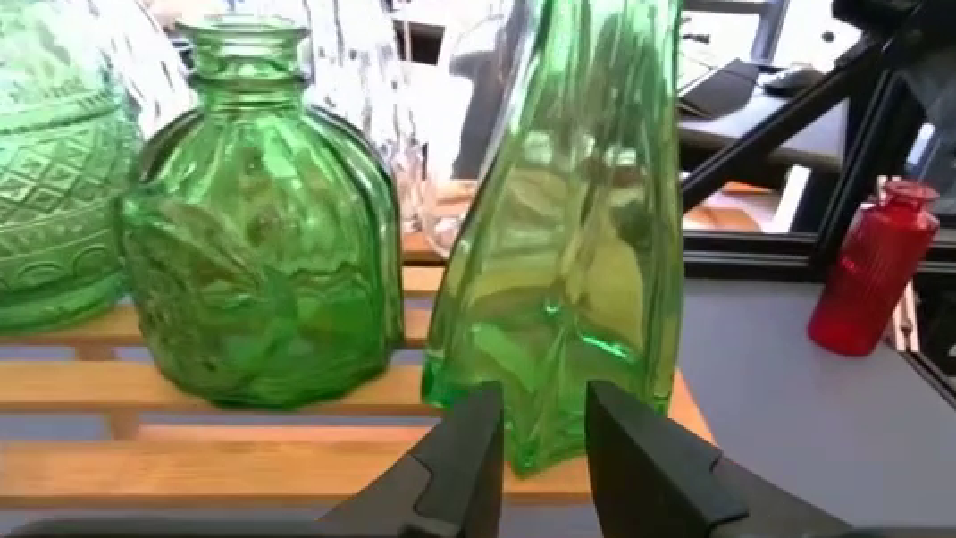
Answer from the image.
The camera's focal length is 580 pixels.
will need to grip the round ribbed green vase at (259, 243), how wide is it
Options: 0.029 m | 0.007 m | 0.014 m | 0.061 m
0.061 m
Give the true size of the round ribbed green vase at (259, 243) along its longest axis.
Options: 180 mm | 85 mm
85 mm
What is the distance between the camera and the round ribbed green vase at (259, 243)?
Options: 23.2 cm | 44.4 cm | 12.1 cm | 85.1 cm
12.1 cm
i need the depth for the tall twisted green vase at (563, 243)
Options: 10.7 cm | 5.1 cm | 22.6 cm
10.7 cm
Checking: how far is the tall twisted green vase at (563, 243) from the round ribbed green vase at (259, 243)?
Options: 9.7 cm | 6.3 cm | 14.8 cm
6.3 cm
